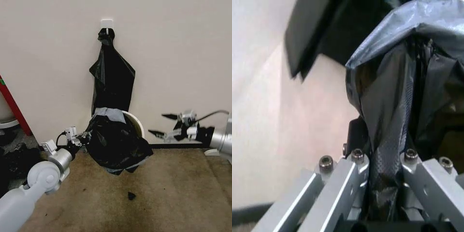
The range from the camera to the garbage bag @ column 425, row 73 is 12 centimetres.
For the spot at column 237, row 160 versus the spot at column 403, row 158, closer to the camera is the spot at column 403, row 158.
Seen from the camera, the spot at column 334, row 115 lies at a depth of 38 centimetres.
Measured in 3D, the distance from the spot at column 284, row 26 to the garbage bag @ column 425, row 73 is 22 centimetres.
